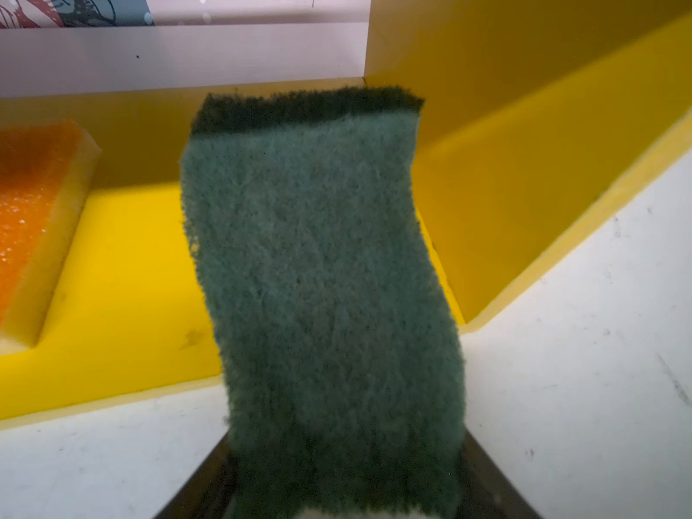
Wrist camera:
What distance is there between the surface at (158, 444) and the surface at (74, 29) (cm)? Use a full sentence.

The distance separating the surface at (158, 444) and the surface at (74, 29) is roughly 36.9 cm.

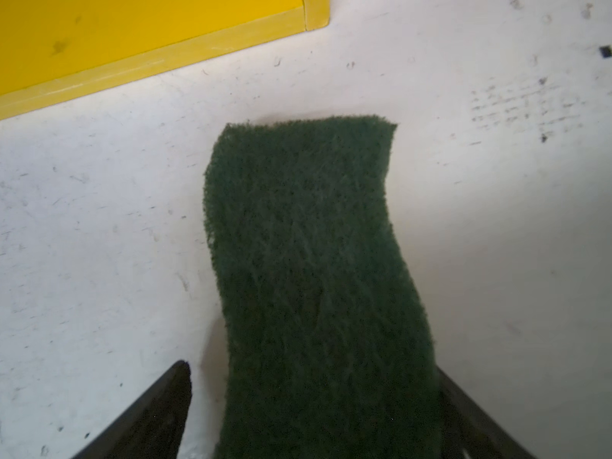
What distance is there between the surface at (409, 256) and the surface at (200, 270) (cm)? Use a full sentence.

The distance separating the surface at (409, 256) and the surface at (200, 270) is roughly 8.8 cm.

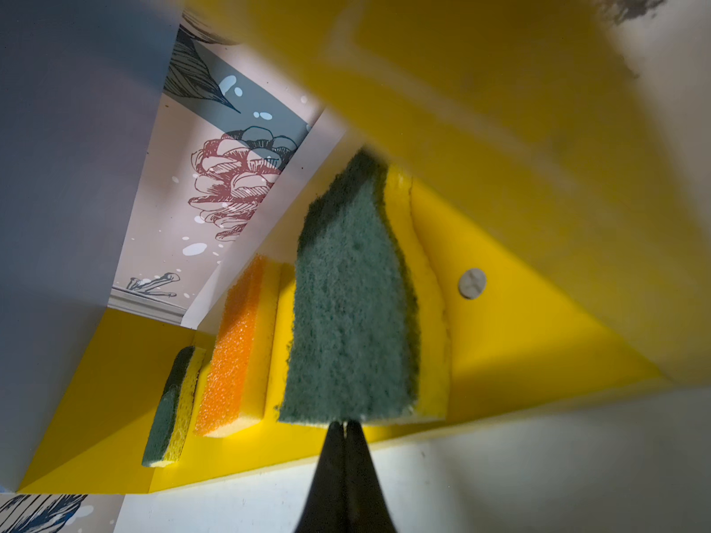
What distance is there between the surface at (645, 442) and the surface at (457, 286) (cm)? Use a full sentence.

The distance separating the surface at (645, 442) and the surface at (457, 286) is roughly 5.4 cm.

